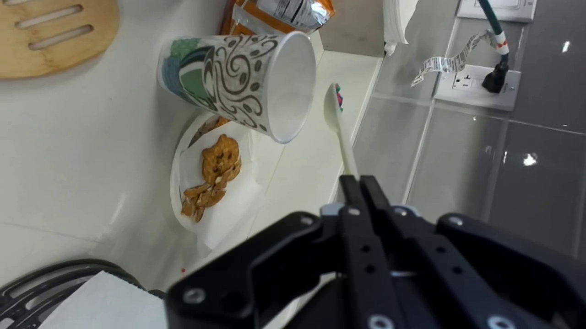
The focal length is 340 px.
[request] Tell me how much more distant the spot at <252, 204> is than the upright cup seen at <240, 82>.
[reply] 18.2 cm.
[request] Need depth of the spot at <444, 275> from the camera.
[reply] 8.6 cm.
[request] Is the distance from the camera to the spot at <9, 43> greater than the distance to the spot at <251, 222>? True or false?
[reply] False.
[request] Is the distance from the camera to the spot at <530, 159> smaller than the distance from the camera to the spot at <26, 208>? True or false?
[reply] False.
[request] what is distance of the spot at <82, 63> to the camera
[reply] 21.6 cm.
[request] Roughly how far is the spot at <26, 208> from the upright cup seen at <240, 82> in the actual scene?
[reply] 16.0 cm.
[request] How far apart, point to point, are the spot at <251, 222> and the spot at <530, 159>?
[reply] 40.6 cm.
